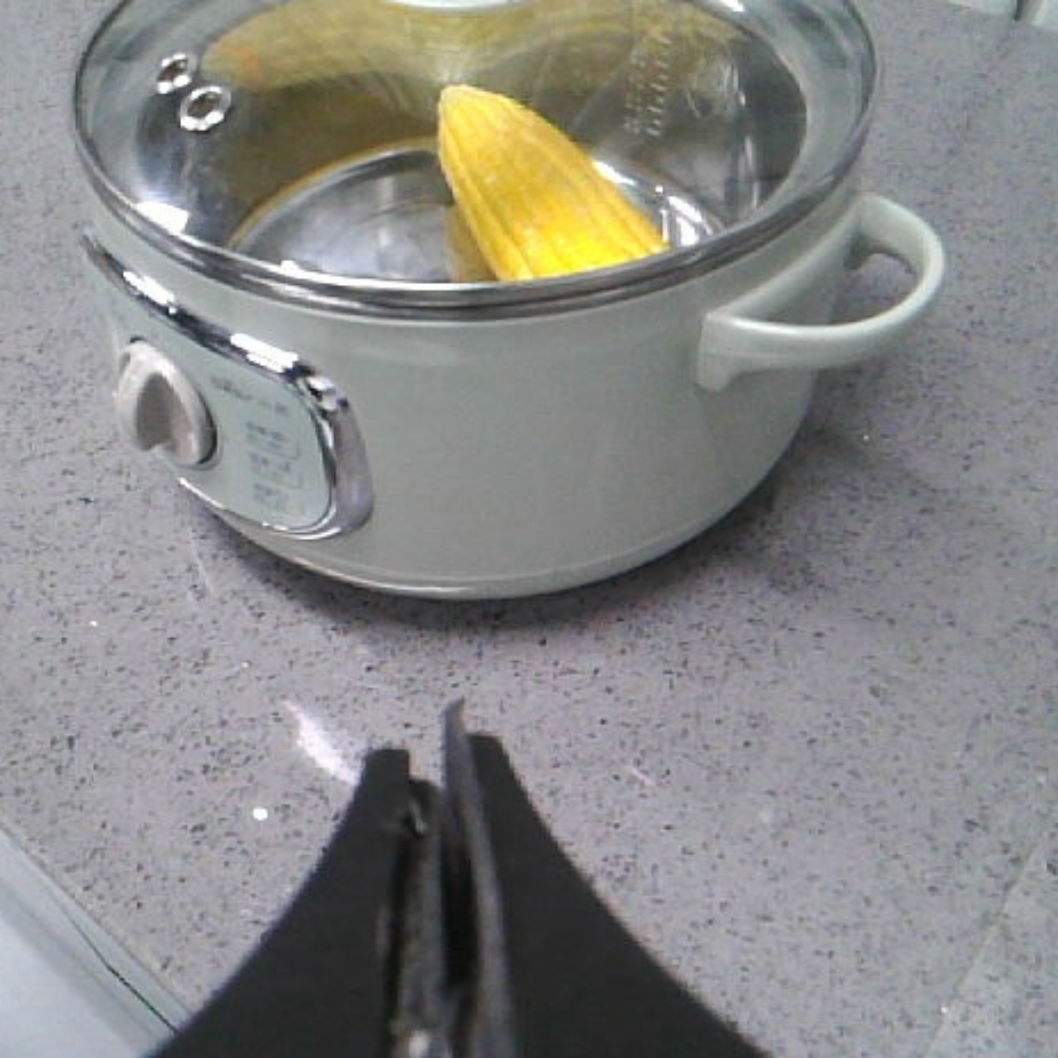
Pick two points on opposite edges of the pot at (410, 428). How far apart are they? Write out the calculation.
Physical size ≈ 22.8 cm
Edge pixels: (99, 299), (933, 299)
Size in the image = 933 - 99 = 834 px
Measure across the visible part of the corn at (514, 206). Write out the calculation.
Physical size ≈ 4.8 cm
Edge pixels: (478, 242), (577, 147)
Size in the image = sqrt((577 - 478)^2 + (242 - 147)^2) = 137 px
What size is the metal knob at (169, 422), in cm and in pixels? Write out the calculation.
Physical size ≈ 3.7 cm
Edge pixels: (120, 363), (202, 461)
Size in the image = sqrt((202 - 120)^2 + (461 - 363)^2) = 128 px
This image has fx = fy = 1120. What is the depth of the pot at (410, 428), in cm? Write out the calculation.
Depth = focal length * physical size / size in the image = 1120 * 22.8 / 834 = 30.6 cm
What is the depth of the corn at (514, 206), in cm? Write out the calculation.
Depth = focal length * physical size / size in the image = 1120 * 4.8 / 137 = 39.2 cm
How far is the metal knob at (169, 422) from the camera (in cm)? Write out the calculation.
Depth = focal length * physical size / size in the image = 1120 * 3.7 / 128 = 32.4 cm
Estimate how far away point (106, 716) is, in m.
0.36
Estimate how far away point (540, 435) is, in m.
0.30
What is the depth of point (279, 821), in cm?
33.3
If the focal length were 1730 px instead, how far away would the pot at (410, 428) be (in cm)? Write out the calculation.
Depth = focal length * physical size / size in the image = 1730 * 22.8 / 834 = 47.3 cm
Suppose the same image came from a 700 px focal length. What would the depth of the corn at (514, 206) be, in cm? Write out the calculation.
Depth = focal length * physical size / size in the image = 700 * 4.8 / 137 = 24.5 cm
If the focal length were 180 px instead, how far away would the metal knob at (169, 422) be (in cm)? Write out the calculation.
Depth = focal length * physical size / size in the image = 180 * 3.7 / 128 = 5.2 cm
